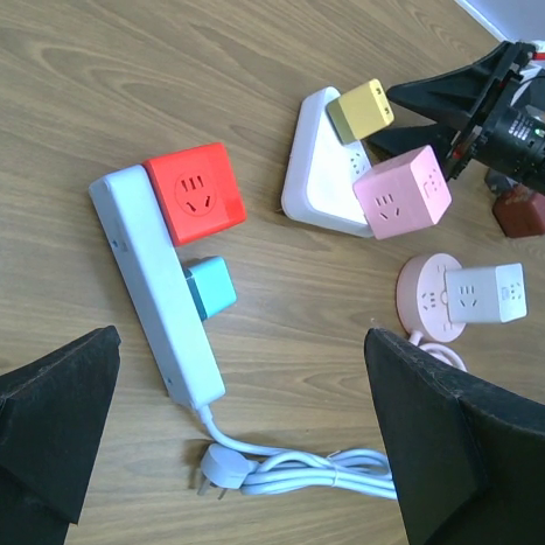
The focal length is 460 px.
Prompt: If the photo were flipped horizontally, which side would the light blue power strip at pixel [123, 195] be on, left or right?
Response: right

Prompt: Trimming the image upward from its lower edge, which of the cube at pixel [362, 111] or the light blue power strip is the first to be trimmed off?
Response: the light blue power strip

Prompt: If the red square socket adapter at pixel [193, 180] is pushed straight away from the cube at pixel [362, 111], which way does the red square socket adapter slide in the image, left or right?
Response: left

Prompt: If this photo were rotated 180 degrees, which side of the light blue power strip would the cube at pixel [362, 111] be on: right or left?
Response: left

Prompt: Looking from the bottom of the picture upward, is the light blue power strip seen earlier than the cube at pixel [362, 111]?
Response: yes

